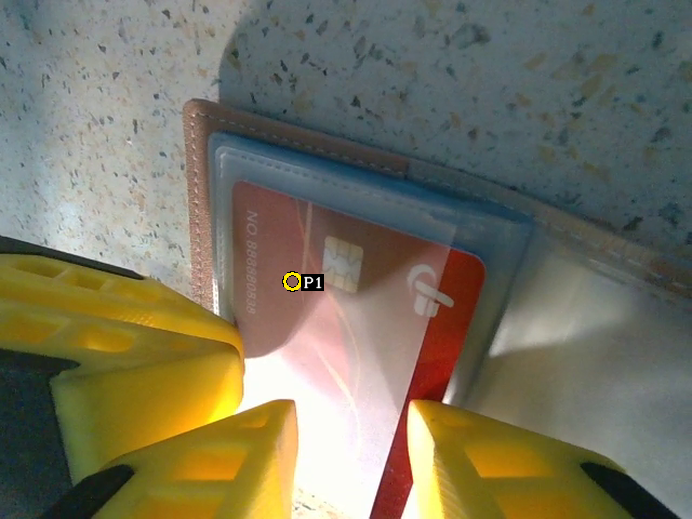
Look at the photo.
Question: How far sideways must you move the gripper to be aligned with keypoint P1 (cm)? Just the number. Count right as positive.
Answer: -1.4

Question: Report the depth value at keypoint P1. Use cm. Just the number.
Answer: 9.4

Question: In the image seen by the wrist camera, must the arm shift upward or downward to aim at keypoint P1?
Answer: up

